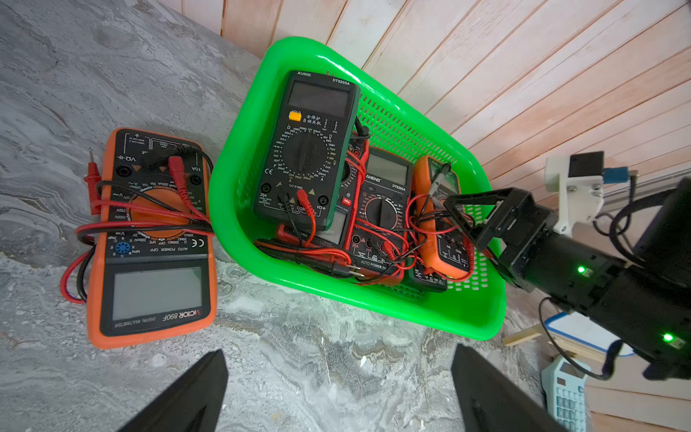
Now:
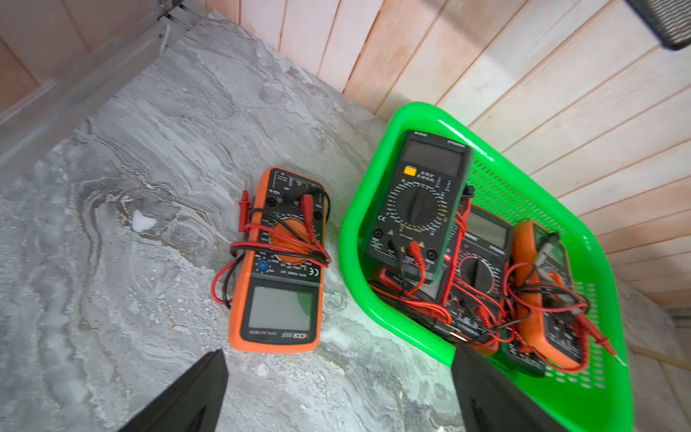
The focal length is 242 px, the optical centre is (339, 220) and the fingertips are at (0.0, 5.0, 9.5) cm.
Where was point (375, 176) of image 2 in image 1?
[248, 124]
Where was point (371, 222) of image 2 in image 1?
[258, 177]
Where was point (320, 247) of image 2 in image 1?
[200, 214]
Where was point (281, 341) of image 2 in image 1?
[163, 325]
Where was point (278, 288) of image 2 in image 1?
[149, 269]
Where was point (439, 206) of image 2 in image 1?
[328, 150]
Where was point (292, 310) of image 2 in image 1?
[174, 290]
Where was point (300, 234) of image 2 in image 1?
[172, 203]
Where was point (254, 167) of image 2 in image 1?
[106, 132]
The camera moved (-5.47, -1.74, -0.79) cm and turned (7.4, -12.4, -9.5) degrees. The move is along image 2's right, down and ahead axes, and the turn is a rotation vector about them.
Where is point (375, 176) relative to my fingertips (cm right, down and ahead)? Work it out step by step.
Match in image 1: (248, 124)
Lens distortion: small
Without the rotation = (248, 124) rotated by (-7.4, 12.4, 9.5) degrees = (319, 154)
Disparity in x = 319 - 375 = -56 px
Pixels from centre = 319 - 339 = -20 px
Depth = (focal length * move right - pixels from centre * move ahead) / disparity = (242 * (-5.47) - (-20) * (-0.79)) / (-56) = (-1323.74 - 15.8) / (-56) = -1339.54 / (-56) = 23.9 cm
Right of the camera ~ 3.6 cm
Down from the camera ~ -4.1 cm
From the fingertips = (right, down, depth) - fingertips = (3.6, -4.1, 23.9) - (0.0, 5.0, 9.5) = (3.6, -9.1, 14.4) cm
If I closed now, would that point be between the fingertips? no
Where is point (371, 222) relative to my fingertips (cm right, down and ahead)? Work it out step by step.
Match in image 1: (258, 177)
Lens distortion: small
Without the rotation = (258, 177) rotated by (-7.4, 12.4, 9.5) degrees = (319, 202)
Disparity in x = 319 - 371 = -52 px
Pixels from centre = 319 - 339 = -20 px
Depth = (focal length * move right - pixels from centre * move ahead) / disparity = (242 * (-5.47) - (-20) * (-0.79)) / (-52) = (-1323.74 - 15.8) / (-52) = -1339.54 / (-52) = 25.8 cm
Right of the camera = (x - centre x) * depth / focal length = (371 - 339) * 25.8 / 242 = 3.4 cm
Down from the camera = (y - centre y) * depth / focal length = (222 - 220) * 25.8 / 242 = 0.2 cm
From the fingertips = (right, down, depth) - fingertips = (3.4, 0.2, 25.8) - (0.0, 5.0, 9.5) = (3.4, -4.8, 16.3) cm
If I closed now, would that point be between the fingertips? no
